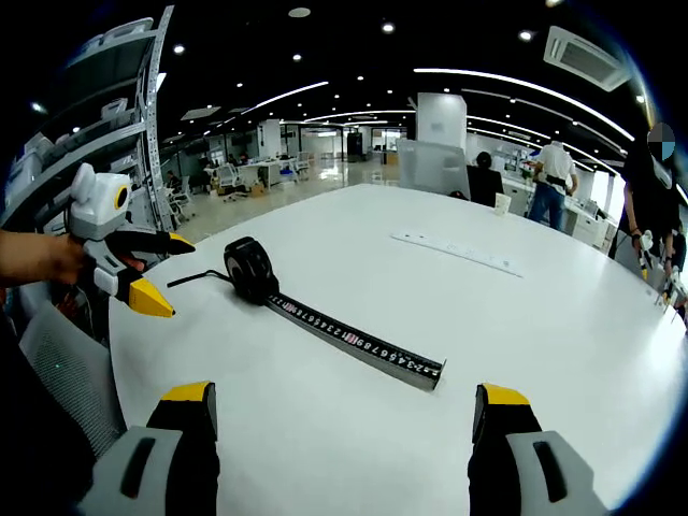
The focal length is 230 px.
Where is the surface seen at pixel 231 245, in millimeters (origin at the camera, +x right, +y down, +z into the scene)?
(-160, -40, 288)

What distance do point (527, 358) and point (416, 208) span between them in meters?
0.581

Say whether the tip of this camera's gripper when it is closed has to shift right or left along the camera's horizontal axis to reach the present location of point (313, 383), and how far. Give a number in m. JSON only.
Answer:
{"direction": "left", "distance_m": 0.036}

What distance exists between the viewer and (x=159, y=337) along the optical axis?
0.787 ft

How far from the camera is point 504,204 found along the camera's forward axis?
69.8 centimetres

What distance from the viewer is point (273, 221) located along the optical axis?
60.9 centimetres

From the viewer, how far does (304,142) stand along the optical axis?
508.8 cm

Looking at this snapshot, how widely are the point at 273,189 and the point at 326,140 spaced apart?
204.5cm

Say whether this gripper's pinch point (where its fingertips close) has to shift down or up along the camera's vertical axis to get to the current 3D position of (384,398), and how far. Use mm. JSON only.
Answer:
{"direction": "down", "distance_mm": 52}

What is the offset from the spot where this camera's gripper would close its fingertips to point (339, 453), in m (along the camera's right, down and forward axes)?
(-0.010, 0.081, 0.016)

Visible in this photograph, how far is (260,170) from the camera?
4.466 metres

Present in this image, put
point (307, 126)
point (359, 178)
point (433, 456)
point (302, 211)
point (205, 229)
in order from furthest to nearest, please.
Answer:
1. point (307, 126)
2. point (359, 178)
3. point (205, 229)
4. point (302, 211)
5. point (433, 456)

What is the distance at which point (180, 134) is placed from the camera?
390.0cm

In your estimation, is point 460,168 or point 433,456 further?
point 460,168

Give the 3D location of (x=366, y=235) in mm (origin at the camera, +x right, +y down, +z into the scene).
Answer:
(43, -85, 493)

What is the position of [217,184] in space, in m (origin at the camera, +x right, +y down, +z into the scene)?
(-3.033, -2.129, 4.446)

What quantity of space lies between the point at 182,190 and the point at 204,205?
0.728m

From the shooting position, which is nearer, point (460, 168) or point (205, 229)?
point (460, 168)

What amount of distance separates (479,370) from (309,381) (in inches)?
7.06

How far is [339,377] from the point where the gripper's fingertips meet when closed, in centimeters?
9.1

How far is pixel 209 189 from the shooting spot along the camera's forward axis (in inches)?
178.53

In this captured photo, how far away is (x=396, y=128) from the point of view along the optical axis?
484.0 centimetres

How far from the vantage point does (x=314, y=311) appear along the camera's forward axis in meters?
0.274

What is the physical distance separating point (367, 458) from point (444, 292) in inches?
9.78

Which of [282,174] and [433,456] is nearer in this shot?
[433,456]

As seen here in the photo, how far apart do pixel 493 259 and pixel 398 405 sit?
368 mm

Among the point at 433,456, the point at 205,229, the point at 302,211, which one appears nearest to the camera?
the point at 433,456
